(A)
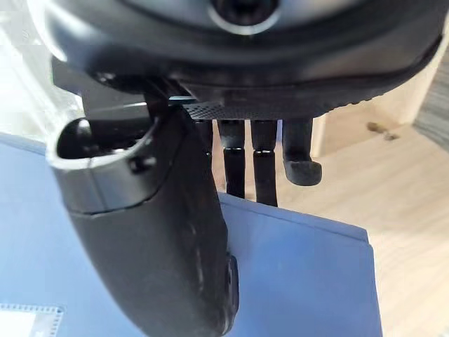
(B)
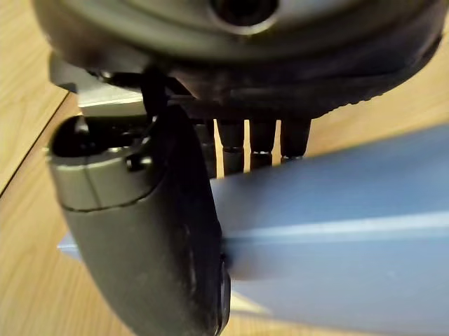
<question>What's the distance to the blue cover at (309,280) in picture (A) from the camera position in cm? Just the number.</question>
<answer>10.4</answer>
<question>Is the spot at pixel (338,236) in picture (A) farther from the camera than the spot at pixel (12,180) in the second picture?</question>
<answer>No.</answer>
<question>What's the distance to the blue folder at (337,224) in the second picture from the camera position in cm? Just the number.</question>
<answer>6.0</answer>
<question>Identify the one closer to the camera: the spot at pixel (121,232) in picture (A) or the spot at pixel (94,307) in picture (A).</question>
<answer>spot at pixel (121,232) in picture (A)</answer>
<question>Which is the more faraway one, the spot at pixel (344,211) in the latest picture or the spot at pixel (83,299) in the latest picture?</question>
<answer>spot at pixel (83,299) in the latest picture</answer>
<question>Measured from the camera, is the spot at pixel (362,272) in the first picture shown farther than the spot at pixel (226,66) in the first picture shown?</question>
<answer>Yes.</answer>
